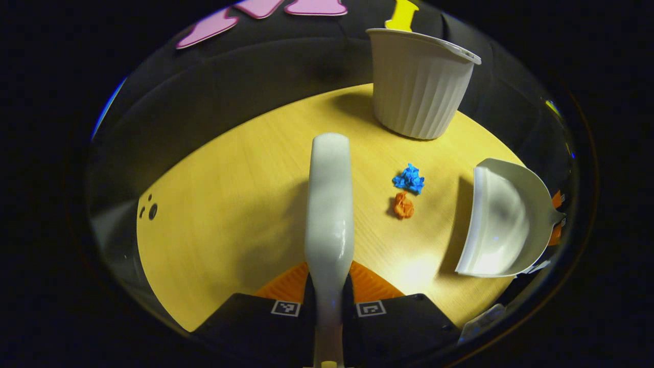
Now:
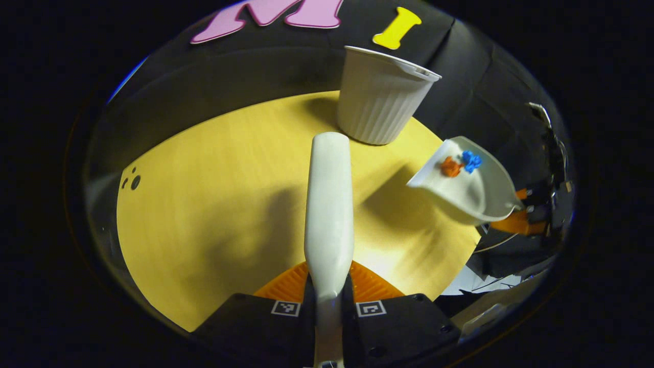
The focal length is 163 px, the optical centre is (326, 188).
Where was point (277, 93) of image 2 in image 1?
[297, 93]
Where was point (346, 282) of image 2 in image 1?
on the gripper
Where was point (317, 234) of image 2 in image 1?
moved
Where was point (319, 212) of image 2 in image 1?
moved
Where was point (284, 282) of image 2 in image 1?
on the gripper
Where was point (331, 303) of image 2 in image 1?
on the gripper
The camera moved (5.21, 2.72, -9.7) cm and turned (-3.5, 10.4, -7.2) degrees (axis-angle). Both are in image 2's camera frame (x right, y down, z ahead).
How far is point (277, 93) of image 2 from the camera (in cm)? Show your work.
Same point in image 1: (297, 93)
Lens distortion: too large to triangulate
Estimated depth ~ 40.6 cm
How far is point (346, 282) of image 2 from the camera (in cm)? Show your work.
Same point in image 1: it moves with the camera, so can't triangulate
Estimated depth ~ 9.6 cm
